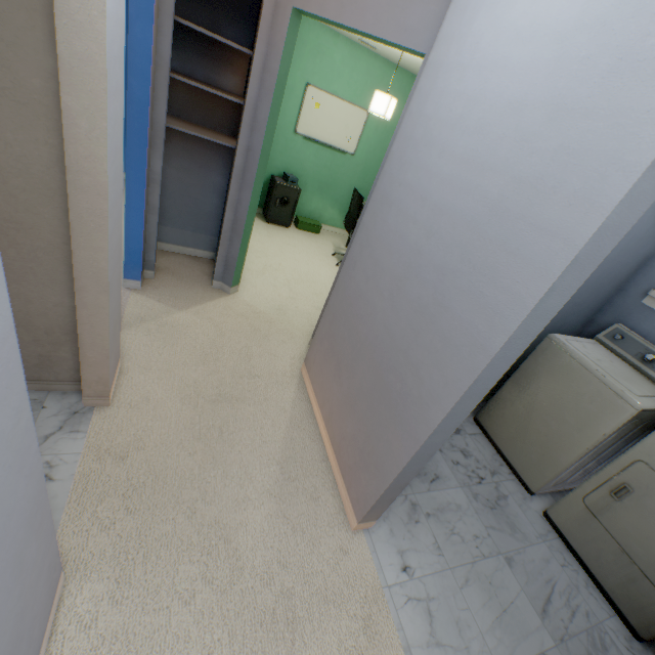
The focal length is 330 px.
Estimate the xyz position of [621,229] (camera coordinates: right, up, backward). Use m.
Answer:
(0.78, 0.26, -0.87)

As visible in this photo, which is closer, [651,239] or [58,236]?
[58,236]

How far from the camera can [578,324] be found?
2.78 meters

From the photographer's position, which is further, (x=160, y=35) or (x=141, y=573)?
(x=160, y=35)

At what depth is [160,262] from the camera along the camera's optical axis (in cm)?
313

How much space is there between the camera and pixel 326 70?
4.40 metres

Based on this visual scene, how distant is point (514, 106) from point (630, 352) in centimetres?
223

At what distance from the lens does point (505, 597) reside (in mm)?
1708

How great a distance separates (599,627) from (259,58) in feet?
12.8

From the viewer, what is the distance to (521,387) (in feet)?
8.15

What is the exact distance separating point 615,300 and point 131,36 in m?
3.77

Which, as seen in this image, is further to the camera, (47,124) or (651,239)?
(651,239)

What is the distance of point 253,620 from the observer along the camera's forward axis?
1.29m

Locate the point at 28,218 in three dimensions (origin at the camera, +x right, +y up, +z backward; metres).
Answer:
(-1.15, 0.42, -1.26)

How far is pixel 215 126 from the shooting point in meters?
2.82

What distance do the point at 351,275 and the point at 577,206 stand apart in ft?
4.04

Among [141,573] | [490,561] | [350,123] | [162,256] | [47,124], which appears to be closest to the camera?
[47,124]

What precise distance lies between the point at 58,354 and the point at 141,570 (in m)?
1.08

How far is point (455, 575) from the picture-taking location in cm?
171

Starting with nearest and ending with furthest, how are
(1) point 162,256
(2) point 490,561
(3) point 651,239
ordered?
(2) point 490,561 < (3) point 651,239 < (1) point 162,256

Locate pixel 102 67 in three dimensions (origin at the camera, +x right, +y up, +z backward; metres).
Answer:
(-0.68, 0.79, -0.99)

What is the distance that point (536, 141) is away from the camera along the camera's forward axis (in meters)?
1.01

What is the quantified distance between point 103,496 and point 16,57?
1.64 metres
